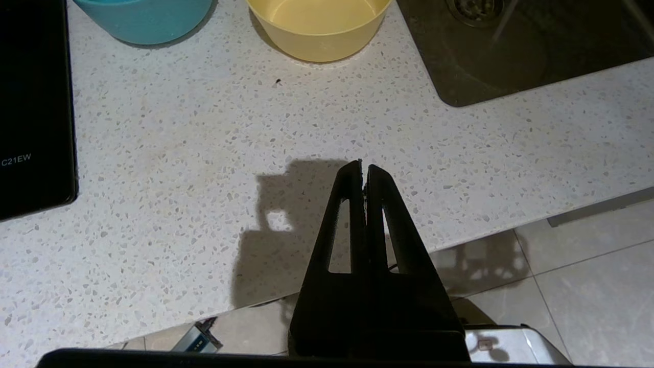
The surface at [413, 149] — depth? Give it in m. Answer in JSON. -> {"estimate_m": 0.262}
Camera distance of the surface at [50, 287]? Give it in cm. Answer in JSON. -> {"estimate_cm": 22.7}
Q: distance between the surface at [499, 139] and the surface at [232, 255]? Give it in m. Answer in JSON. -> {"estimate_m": 0.225}
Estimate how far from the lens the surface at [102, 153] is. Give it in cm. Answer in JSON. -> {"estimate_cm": 25.8}
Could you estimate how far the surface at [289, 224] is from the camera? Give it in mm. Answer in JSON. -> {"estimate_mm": 241}
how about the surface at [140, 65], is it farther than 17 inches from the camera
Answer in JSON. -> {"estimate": false}
